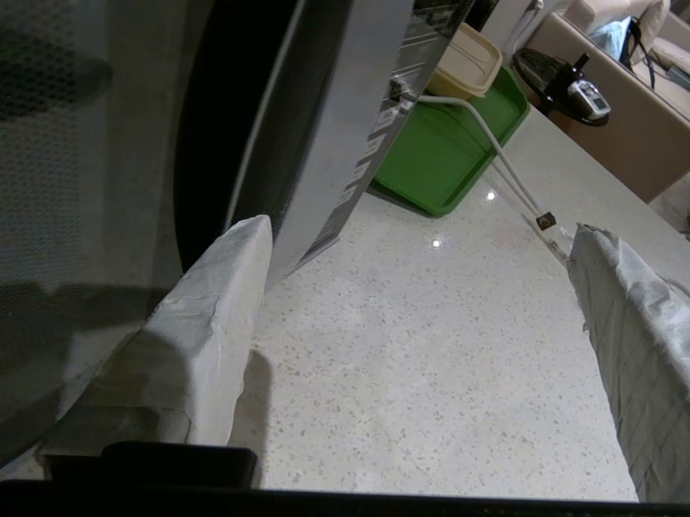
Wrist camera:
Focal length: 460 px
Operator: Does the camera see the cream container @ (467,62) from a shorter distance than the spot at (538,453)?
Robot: no
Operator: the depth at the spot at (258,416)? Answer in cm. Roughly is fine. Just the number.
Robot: 28
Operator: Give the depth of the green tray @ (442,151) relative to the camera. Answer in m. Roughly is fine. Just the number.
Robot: 0.48
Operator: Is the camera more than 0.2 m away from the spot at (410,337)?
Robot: yes
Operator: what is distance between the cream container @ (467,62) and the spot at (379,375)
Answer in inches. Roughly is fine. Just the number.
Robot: 16
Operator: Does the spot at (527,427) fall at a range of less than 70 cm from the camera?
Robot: yes
